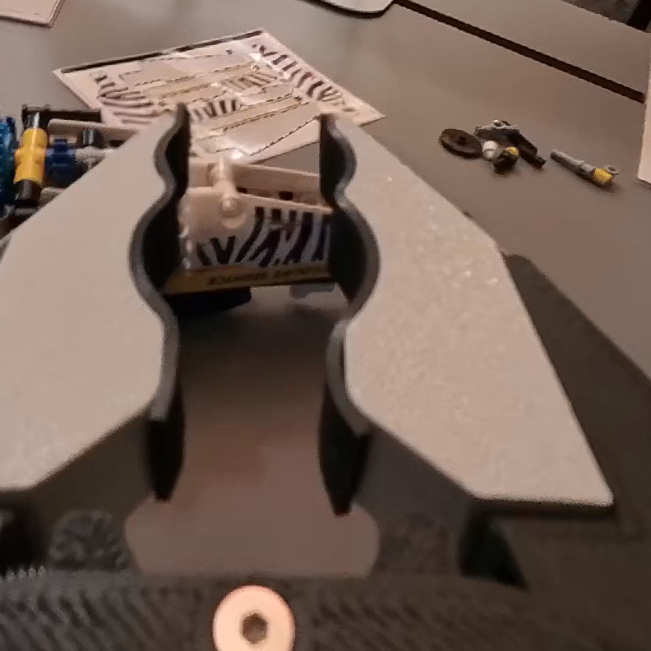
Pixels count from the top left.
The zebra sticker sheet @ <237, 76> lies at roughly 34 centimeters from the camera.
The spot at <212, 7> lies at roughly 39 centimeters from the camera.
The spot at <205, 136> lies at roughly 30 centimeters from the camera.
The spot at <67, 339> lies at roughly 8 centimeters from the camera.
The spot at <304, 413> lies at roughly 22 centimeters from the camera.
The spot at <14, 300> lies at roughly 8 centimeters from the camera.
